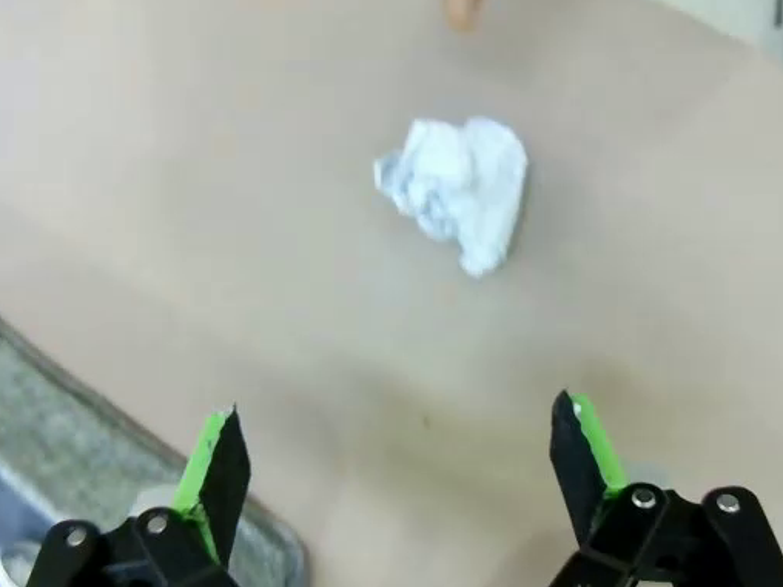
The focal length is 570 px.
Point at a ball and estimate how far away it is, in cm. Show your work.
Position in the image: (457, 190)
Endpoints: (410, 129), (516, 225)
Size in the image = √((516 - 410)² + (225 - 129)²) = 143 px
Physical size ≈ 5.3 cm
Distance = focal length · physical size / size in the image = 570 · 5.3 / 143 = 21.1 cm
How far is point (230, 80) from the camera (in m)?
0.253
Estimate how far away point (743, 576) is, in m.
0.070
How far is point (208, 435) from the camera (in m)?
0.124
